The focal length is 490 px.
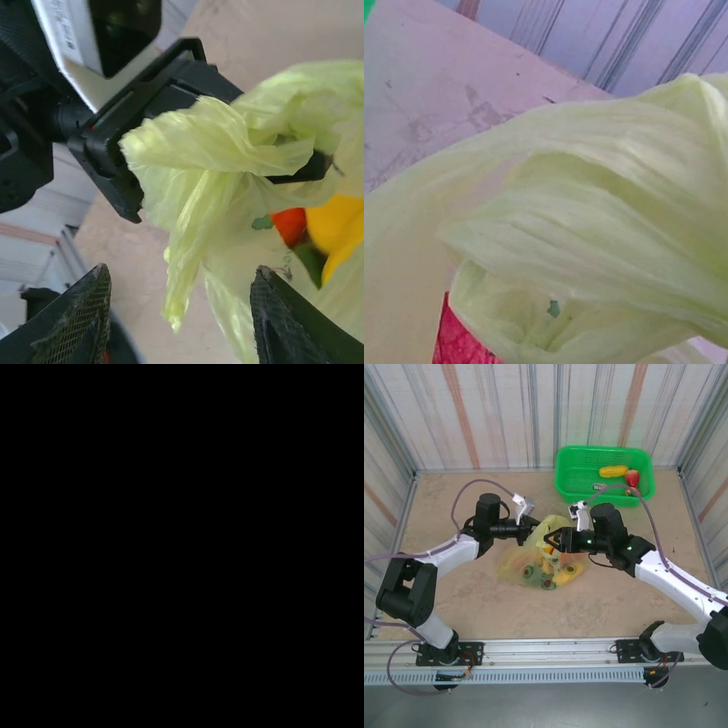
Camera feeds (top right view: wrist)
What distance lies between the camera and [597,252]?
0.295ft

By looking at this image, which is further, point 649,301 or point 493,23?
point 493,23

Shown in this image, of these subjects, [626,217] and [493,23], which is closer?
[626,217]

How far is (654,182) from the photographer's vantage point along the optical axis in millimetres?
96

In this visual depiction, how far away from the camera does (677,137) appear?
101mm

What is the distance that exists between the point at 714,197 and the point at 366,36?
496mm

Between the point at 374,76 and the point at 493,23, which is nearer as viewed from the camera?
the point at 374,76

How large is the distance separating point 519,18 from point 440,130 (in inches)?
12.10

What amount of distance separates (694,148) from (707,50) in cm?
61.1

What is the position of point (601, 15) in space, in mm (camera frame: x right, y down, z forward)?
(74, -223, 662)

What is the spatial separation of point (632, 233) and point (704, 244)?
0.015m

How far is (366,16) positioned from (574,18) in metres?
0.323

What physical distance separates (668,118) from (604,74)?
2.030 feet

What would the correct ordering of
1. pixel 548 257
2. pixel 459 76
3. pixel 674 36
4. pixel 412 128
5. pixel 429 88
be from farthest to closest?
pixel 674 36
pixel 459 76
pixel 429 88
pixel 412 128
pixel 548 257

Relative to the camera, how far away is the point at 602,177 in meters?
0.098

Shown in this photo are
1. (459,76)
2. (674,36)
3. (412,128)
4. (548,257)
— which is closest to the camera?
(548,257)

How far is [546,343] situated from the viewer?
0.087 meters

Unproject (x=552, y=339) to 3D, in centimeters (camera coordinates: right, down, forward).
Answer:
(0.1, 2.8, 8.8)

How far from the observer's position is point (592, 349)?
0.271 feet

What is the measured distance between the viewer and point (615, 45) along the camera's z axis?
2.233 feet

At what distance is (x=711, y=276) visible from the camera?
0.312 feet

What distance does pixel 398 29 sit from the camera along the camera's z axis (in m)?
0.548

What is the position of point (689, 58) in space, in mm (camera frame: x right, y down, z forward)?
(194, -167, 667)
